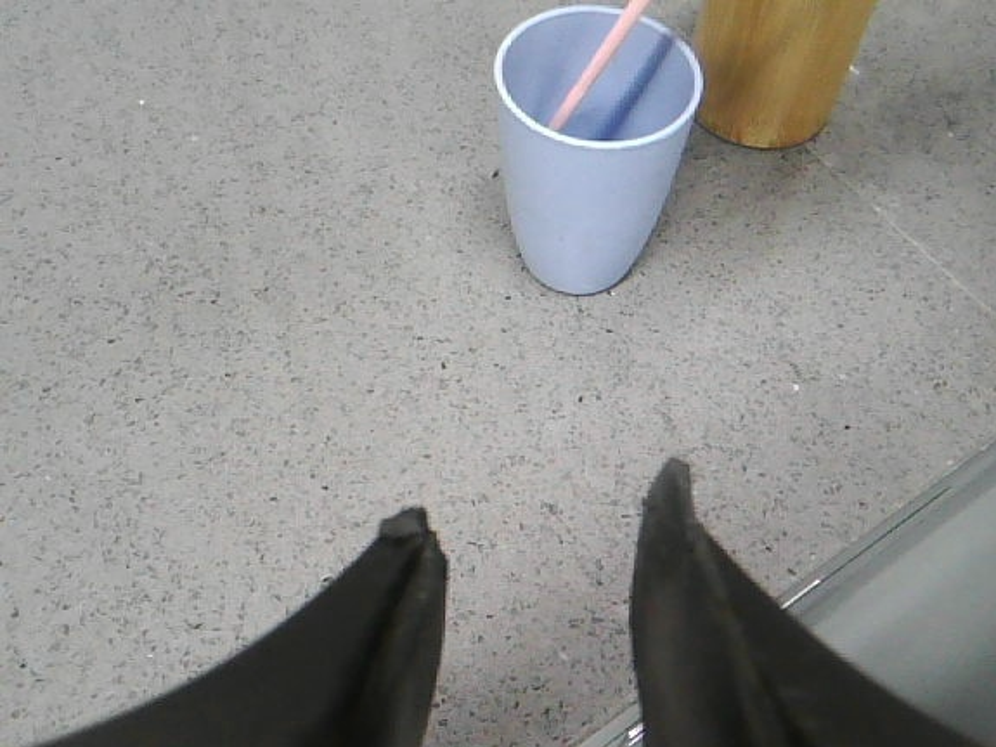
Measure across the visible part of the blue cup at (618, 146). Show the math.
Physical span ≈ 7.2 cm
Edge pixels: (501, 157), (686, 141)
Apparent span = √((686 - 501)² + (157 - 141)²) = 186 px
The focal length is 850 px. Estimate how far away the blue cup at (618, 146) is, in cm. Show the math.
Depth = focal length · physical span / apparent span = 850 · 7.2 / 186 = 32.9 cm
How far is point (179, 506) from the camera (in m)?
0.33
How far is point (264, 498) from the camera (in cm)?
33.5
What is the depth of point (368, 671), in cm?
8.0
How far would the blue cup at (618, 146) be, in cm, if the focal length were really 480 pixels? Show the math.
Depth = focal length · physical span / apparent span = 480 · 7.2 / 186 = 18.6 cm
